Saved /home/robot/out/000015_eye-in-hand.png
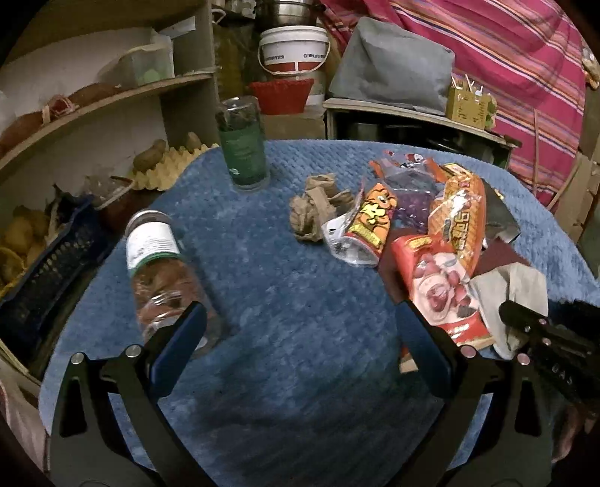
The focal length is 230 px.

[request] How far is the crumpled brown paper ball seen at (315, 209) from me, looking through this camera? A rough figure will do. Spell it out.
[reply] twenty-one centimetres
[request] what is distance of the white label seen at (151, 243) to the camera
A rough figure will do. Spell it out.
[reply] sixteen centimetres
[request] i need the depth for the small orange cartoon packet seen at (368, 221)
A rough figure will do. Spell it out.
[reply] twenty centimetres
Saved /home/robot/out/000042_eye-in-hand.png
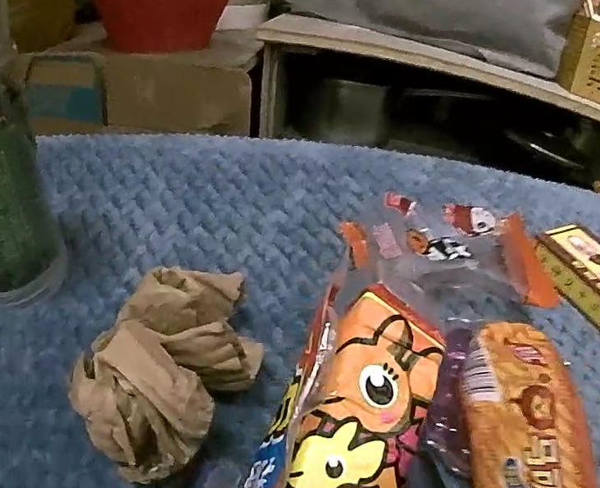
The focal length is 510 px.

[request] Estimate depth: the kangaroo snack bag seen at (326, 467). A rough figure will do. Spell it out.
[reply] ten centimetres
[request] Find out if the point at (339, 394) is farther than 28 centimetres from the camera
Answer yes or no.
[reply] no
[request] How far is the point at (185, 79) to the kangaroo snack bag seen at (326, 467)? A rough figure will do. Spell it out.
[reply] fifty-eight centimetres
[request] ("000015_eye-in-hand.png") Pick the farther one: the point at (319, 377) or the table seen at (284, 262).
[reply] the table seen at (284, 262)
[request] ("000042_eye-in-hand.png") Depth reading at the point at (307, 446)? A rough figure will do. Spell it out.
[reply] eleven centimetres
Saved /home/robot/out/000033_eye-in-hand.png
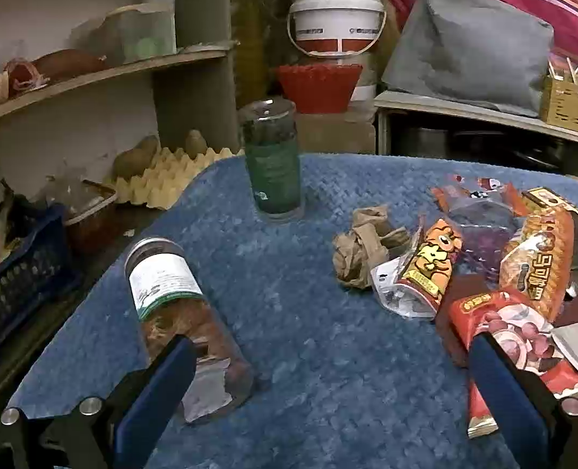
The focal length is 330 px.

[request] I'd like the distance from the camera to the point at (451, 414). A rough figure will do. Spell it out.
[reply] sixteen centimetres
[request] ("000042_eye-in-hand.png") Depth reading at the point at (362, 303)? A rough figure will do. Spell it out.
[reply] thirteen centimetres
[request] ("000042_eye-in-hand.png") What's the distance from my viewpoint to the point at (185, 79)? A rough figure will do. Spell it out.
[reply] sixty centimetres
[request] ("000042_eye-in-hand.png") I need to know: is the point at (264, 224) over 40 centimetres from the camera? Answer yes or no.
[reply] no
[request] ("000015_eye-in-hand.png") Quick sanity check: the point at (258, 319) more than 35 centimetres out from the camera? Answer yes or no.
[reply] no
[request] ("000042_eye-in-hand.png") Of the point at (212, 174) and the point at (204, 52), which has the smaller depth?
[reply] the point at (212, 174)
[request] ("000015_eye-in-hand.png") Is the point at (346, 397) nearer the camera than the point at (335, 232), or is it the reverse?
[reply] the point at (346, 397)
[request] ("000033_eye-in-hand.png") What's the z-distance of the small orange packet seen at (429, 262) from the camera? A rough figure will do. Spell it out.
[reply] twenty-four centimetres
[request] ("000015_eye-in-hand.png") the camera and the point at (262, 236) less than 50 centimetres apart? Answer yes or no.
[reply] yes
